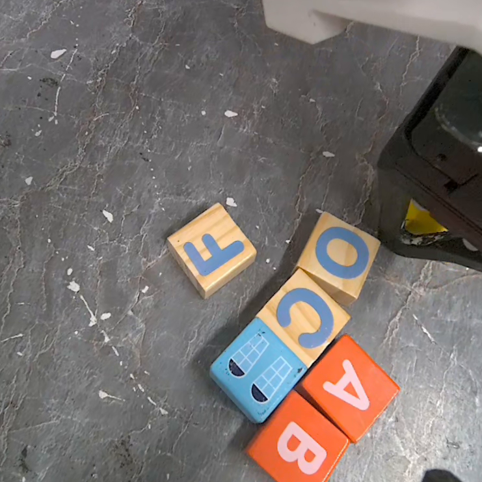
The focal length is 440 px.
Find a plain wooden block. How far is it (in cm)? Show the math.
Pixel: (339, 252)
Opposite edges: (306, 244), (367, 275)
Size in pixels = √((367 − 306)² + (275 − 244)²) = 68 px
Actual size ≈ 3.0 cm
Depth = focal length × actual size / size in pixels = 440 × 3.0 / 68 = 19.4 cm
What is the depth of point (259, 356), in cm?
17.7
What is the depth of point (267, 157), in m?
0.231
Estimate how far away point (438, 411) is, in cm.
19.1
